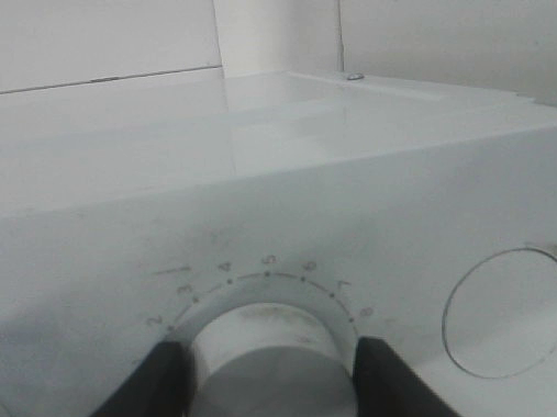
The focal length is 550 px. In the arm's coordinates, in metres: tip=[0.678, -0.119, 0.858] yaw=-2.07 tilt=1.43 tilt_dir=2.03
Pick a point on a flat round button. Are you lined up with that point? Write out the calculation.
Flat round button: pixel (505, 312)
Going straight down, the gripper lands at: (265, 384)
Error right in the picture ≈ -0.003 m
Error up in the picture ≈ -0.009 m, after correcting for the viewing angle (in raw pixels, the point is above the landing spot)
Picture right, in the arm's axes = (cos(yaw), sin(yaw)) = (cos(-2.07), sin(-2.07)) = (-0.479, -0.878)
Picture up, in the arm's axes = (-sin(yaw), cos(yaw)) = (0.878, -0.479)
Move = error right · picture right + error up · picture up = -0.003 · (-0.479, -0.878) + (-0.009) · (0.878, -0.479) = (-0.006, 0.007) m
Target = tip + move = (0.678, -0.119) + (-0.006, 0.007) = (0.672, -0.112) m
Length of the move = √((-0.006)² + 0.007²) = 0.009 m
Lined up (within 0.02 m)? 0.009 < 0.02, so yes
